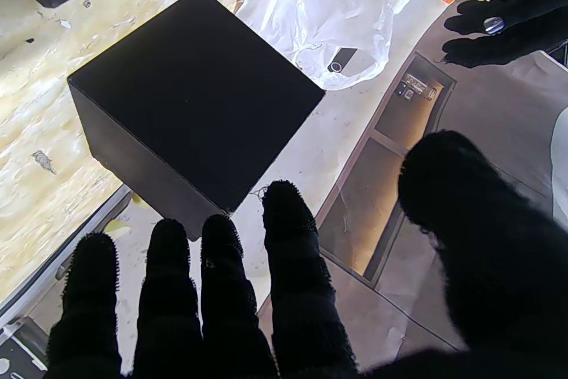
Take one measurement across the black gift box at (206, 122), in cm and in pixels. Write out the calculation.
Real size ≈ 14.3 cm
Opposite edges: (114, 44), (265, 172)
Apparent size = √((265 - 114)² + (172 - 44)²) = 198 px
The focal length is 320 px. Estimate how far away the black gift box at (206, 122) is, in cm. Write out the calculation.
Depth = focal length · real size / apparent size = 320 · 14.3 / 198 = 23.1 cm
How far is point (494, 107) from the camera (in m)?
0.865
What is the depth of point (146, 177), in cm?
26.6
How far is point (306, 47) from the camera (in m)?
0.386
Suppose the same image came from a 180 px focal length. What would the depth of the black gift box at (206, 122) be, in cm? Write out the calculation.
Depth = focal length · real size / apparent size = 180 · 14.3 / 198 = 13.0 cm
